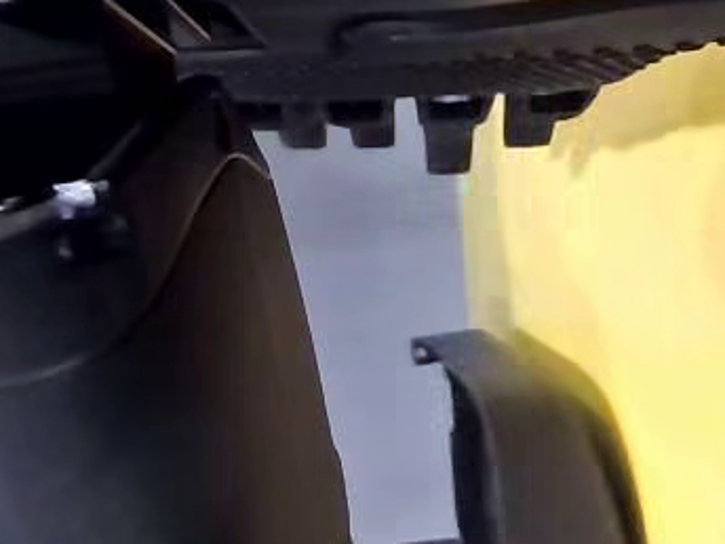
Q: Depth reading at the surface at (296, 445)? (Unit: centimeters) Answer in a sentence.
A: The photo places the surface at (296, 445) at a depth of 8.6 cm.
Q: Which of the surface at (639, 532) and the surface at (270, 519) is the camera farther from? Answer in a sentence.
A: Between the surface at (639, 532) and the surface at (270, 519), the one lying at greater depth is the surface at (639, 532).
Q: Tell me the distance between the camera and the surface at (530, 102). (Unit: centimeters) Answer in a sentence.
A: The distance between the lens and the surface at (530, 102) is 9.7 cm.
